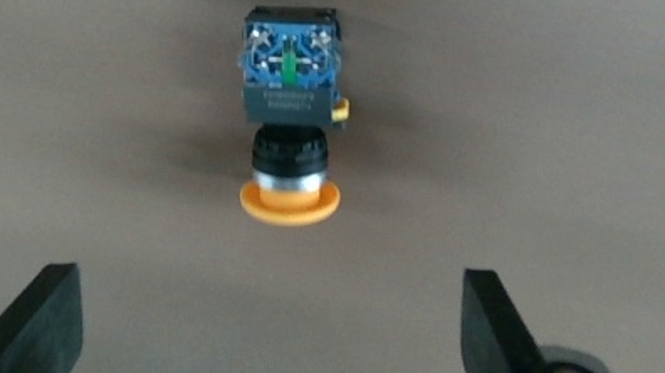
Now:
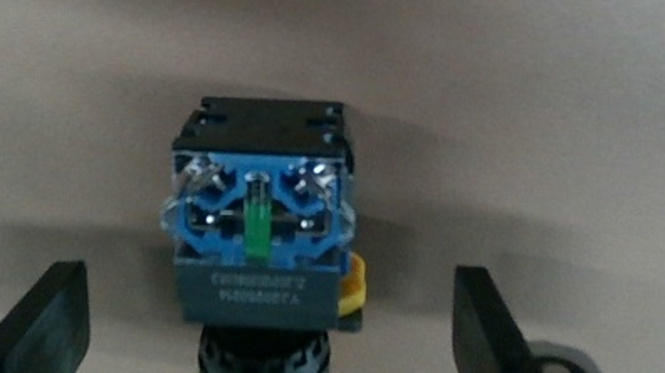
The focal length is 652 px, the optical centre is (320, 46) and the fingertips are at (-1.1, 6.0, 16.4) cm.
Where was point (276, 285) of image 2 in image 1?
[298, 98]
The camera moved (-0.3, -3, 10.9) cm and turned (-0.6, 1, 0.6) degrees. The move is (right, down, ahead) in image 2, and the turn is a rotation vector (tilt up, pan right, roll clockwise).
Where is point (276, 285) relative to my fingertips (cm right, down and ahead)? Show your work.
Match in image 1: (298, 98)
Lens distortion: small
Without the rotation = (298, 98) rotated by (0.6, -1, -0.6) degrees = (287, 91)
Parallax in y = 91 - 285 = -194 px
Pixels from centre = 91 - 46 = 45 px
Depth = (focal length · move down - pixels from centre · move ahead) / parallax = (652 · (-3) - 45 · 10.9) / (-194) = (-1956 - 490.5) / (-194) = -2446.5 / (-194) = 12.6 cm
Right of the camera = (x - centre x) · depth / focal length = (276 - 320) · 12.6 / 652 = -0.9 cm
Down from the camera = (y - centre y) · depth / focal length = (285 - 46) · 12.6 / 652 = 4.6 cm
From the fingertips = (right, down, depth) - fingertips = (-0.9, 4.6, 12.6) - (-1.1, 6.0, 16.4) = (0.2, -1.4, -3.8) cm
Would the fingertips close on that exact spot? maybe
